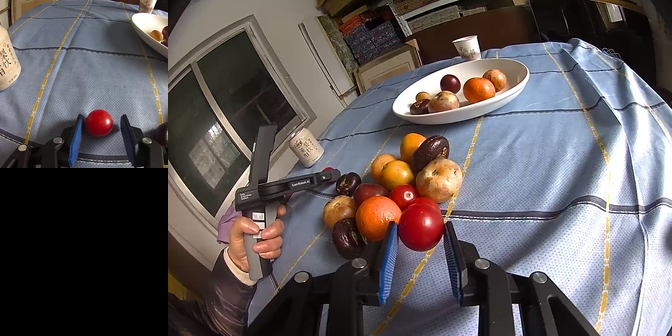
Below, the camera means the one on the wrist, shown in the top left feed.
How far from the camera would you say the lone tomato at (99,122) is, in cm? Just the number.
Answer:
10.7
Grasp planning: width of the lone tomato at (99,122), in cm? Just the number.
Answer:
2.8
